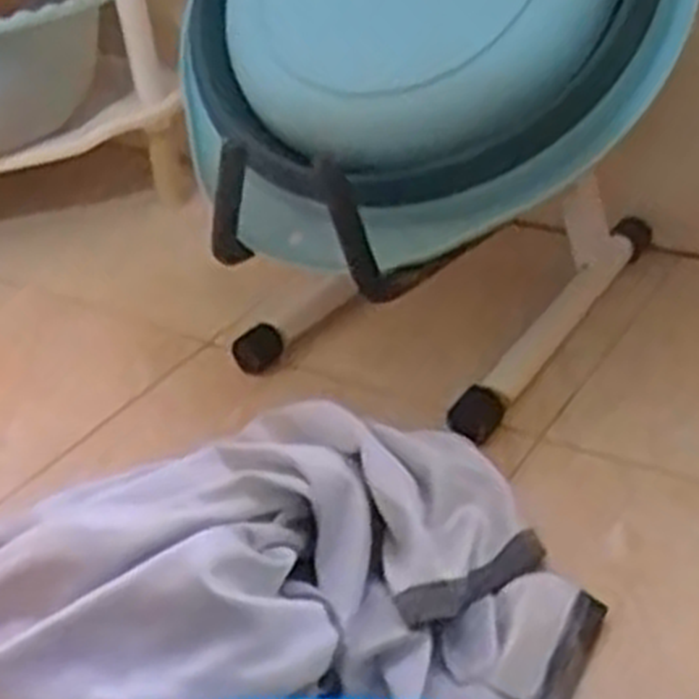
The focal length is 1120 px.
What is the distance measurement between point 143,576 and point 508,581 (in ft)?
0.652

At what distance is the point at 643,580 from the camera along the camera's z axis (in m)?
0.625

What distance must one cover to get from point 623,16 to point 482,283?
27.6 centimetres

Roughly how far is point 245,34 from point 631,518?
1.430ft

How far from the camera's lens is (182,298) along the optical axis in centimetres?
97.6

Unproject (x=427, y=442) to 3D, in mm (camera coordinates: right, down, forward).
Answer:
(48, 57, 693)

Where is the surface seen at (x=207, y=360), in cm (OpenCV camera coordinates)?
(-11.4, 0.8, 91.1)

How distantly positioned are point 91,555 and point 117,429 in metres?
0.265

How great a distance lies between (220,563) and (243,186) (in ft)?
0.940

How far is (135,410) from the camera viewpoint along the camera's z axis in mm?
859

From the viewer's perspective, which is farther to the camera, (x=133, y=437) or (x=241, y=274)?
(x=241, y=274)

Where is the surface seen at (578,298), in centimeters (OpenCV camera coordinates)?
(18.3, -4.1, 88.9)

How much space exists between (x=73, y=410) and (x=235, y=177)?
0.256 meters

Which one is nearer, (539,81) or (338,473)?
(338,473)

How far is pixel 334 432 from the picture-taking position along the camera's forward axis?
65.9cm

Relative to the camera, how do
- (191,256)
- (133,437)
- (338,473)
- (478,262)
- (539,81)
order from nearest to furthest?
(338,473), (539,81), (133,437), (478,262), (191,256)

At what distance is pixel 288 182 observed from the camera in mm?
733

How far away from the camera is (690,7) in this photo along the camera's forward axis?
0.673m

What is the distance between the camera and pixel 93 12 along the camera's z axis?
1.070 meters

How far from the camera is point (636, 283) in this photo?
3.024ft

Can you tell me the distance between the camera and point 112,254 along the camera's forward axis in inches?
42.52

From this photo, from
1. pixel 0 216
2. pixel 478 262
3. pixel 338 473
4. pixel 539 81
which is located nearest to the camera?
pixel 338 473
